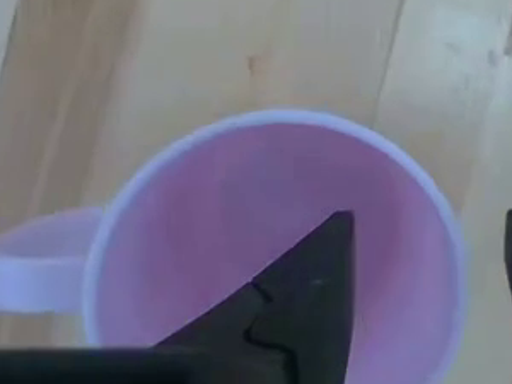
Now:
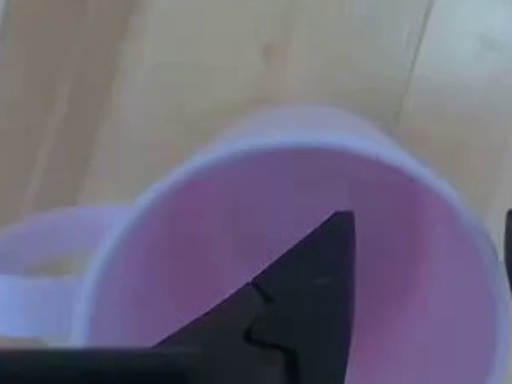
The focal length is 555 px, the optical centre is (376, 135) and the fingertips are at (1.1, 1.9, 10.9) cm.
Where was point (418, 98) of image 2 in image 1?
[392, 101]
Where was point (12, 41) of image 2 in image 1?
[18, 61]
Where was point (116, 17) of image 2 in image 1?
[113, 34]
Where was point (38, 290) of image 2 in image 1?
[50, 269]
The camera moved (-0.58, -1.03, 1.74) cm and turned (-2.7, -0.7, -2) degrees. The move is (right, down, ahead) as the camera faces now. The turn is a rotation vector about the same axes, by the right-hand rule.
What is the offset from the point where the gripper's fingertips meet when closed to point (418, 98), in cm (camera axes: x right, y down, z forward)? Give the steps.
In image 1: (392, 101)
Lens distortion: small
With the camera's turn undone = (392, 101) rotated by (2.7, 0.7, 2) degrees = (401, 75)
Parallax in y = 75 - 98 = -23 px
Pixels from centre = 75 - 135 = -60 px
Depth = (focal length * move down - pixels from centre * move ahead) / parallax = (555 * (-1.03) - (-60) * 1.74) / (-23) = (-571.65 - (-104.4)) / (-23) = -467.25 / (-23) = 20.3 cm
Right of the camera = (x - centre x) * depth / focal length = (418 - 376) * 20.3 / 555 = 1.5 cm
Down from the camera = (y - centre y) * depth / focal length = (98 - 135) * 20.3 / 555 = -1.4 cm
From the fingertips = (right, down, depth) - fingertips = (1.5, -1.4, 20.3) - (1.1, 1.9, 10.9) = (0.4, -3.3, 9.4) cm
If I closed now, would that point be between the fingertips? no
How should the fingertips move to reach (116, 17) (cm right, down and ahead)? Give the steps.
In image 1: (113, 34)
Lens distortion: small
With the camera's turn undone = (113, 34) rotated by (2.7, 0.7, 2) degrees = (123, -2)
Parallax in y = -2 - 17 = -19 px
Pixels from centre = -2 - 135 = -137 px
Depth = (focal length * move down - pixels from centre * move ahead) / parallax = (555 * (-1.03) - (-137) * 1.74) / (-19) = (-571.65 - (-238.38)) / (-19) = -333.27 / (-19) = 17.5 cm
Right of the camera = (x - centre x) * depth / focal length = (116 - 376) * 17.5 / 555 = -8.2 cm
Down from the camera = (y - centre y) * depth / focal length = (17 - 135) * 17.5 / 555 = -3.7 cm
From the fingertips = (right, down, depth) - fingertips = (-8.2, -3.7, 17.5) - (1.1, 1.9, 10.9) = (-9.3, -5.6, 6.6) cm
If I closed now, would that point be between the fingertips? no
